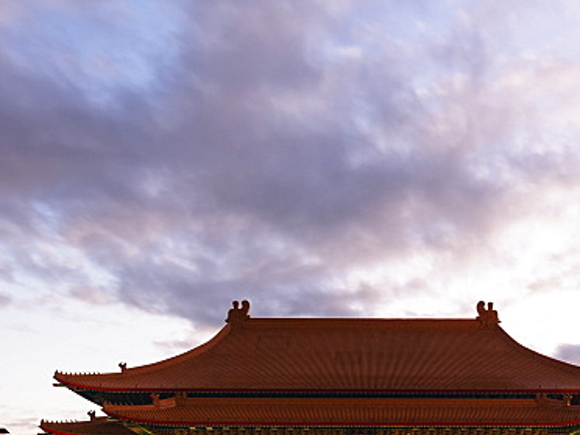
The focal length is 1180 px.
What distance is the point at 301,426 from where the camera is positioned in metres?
71.4

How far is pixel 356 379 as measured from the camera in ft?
250

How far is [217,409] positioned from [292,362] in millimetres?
9404

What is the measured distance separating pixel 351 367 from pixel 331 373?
6.87 ft

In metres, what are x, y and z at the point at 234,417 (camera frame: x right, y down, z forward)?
(-3.26, 12.06, 71.34)

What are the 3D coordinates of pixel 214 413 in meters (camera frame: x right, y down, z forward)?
(-4.48, 11.90, 71.55)

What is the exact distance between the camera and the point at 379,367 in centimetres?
7921

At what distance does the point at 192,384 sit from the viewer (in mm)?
75714

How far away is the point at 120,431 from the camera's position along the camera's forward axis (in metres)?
74.6

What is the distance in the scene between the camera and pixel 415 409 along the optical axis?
234 feet

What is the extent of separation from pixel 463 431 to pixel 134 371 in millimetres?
22500

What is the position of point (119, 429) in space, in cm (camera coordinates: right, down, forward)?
(-1055, 1330, 7465)

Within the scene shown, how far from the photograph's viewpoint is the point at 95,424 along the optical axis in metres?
75.0

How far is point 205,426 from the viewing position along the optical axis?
71.4 meters

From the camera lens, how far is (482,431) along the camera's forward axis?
234ft
